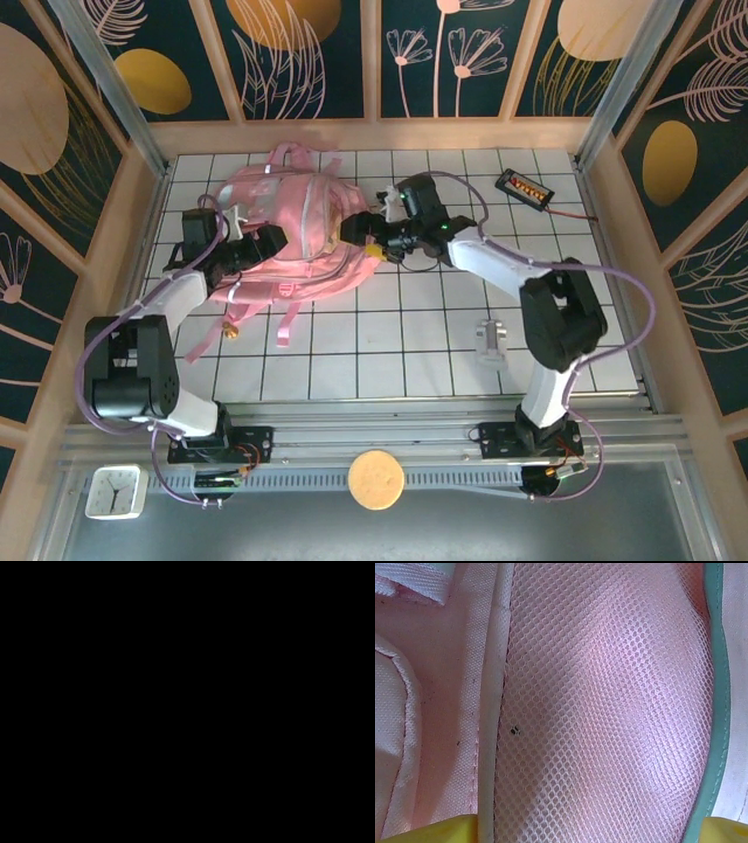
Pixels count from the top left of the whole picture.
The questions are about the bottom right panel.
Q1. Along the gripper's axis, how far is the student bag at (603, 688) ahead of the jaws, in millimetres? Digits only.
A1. 25

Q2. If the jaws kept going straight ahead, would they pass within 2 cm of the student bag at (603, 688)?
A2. Nope

